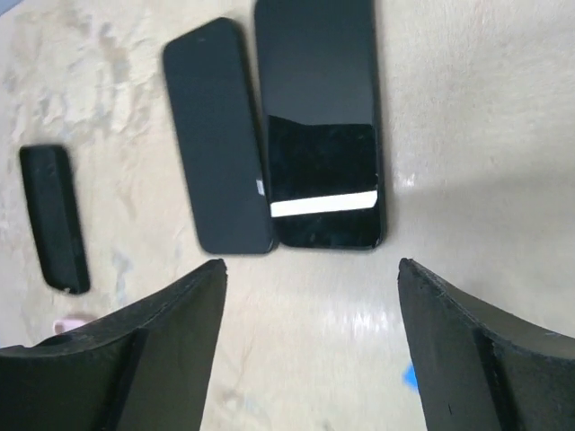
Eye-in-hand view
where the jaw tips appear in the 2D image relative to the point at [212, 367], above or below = above
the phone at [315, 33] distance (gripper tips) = 140 mm
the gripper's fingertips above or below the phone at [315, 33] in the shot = below
